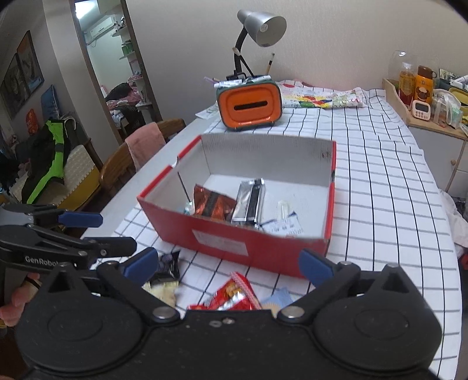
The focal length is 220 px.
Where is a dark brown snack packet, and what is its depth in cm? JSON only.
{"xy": [213, 205], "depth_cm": 34.4}
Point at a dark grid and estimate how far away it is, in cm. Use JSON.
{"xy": [389, 217], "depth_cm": 32.2}
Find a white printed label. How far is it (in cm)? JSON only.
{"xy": [226, 244], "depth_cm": 29.1}
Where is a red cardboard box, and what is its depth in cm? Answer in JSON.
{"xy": [296, 168], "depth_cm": 41.0}
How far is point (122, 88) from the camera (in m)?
3.101
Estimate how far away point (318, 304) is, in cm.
5.9
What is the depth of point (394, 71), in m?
0.581
